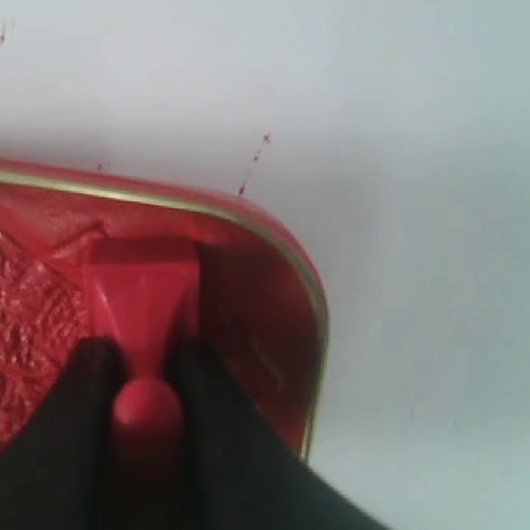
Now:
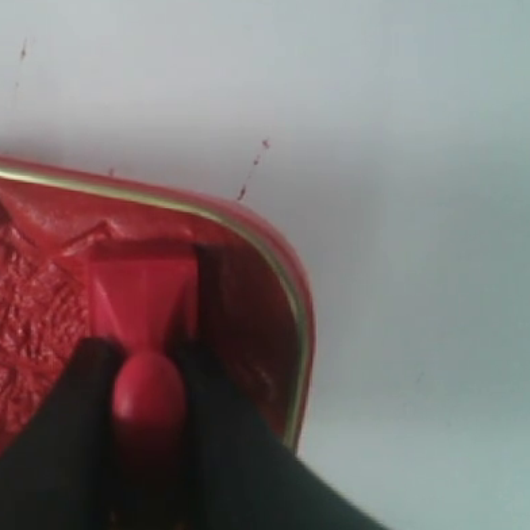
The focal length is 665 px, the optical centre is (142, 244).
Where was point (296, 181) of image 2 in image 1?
[298, 181]
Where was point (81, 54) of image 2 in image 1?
[67, 41]
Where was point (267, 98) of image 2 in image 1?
[268, 90]
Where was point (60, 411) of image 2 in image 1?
on the gripper
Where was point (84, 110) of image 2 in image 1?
[70, 102]
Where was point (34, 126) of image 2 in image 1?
[15, 119]
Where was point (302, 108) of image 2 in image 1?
[305, 102]
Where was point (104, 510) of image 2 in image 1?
on the gripper
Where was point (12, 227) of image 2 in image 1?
out of view
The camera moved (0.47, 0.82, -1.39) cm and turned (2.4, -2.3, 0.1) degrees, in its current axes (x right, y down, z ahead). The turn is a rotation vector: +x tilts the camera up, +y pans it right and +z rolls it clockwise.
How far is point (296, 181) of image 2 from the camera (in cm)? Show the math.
Match in image 1: (298, 181)
Lens distortion: small
Without the rotation = (298, 181) rotated by (-2.4, 2.3, -0.1) degrees = (326, 208)
Disparity in x = 326 - 296 = 30 px
Pixels from centre = 326 - 142 = 184 px
Depth = (focal length · move right - pixels from centre · move ahead) / disparity = (665 · 0.47 - 184 · (-1.39)) / 30 = (312.55 - (-255.76)) / 30 = 568.31 / 30 = 18.9 cm
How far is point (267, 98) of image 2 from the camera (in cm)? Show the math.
Match in image 1: (268, 90)
Lens distortion: small
Without the rotation = (268, 90) rotated by (-2.4, 2.3, -0.1) degrees = (294, 118)
Disparity in x = 294 - 267 = 27 px
Pixels from centre = 294 - 142 = 152 px
Depth = (focal length · move right - pixels from centre · move ahead) / disparity = (665 · 0.47 - 152 · (-1.39)) / 27 = (312.55 - (-211.28)) / 27 = 523.83 / 27 = 19.4 cm
